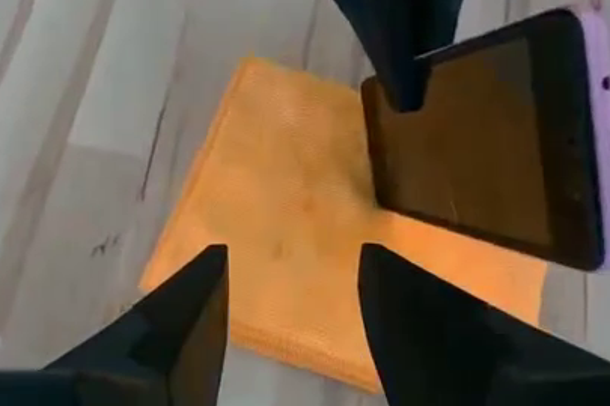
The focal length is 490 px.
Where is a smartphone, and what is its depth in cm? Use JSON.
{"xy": [493, 163], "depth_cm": 17.4}
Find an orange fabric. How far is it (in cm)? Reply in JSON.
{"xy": [276, 200], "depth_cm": 26.9}
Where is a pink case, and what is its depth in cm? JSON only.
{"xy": [594, 26], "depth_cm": 13.1}
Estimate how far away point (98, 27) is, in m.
0.29
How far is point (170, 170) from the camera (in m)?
0.27
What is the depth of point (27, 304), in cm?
24.2
